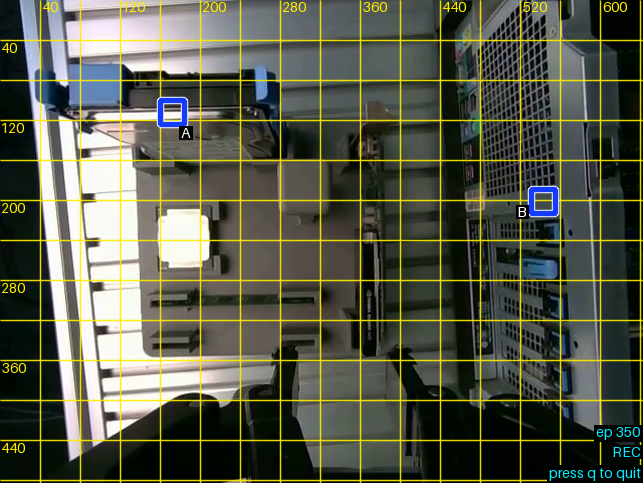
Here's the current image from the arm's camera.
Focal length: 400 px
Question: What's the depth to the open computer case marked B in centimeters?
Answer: 22.7

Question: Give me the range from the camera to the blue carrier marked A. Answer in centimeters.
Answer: 20.1

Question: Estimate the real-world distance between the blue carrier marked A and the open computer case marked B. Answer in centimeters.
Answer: 21.0

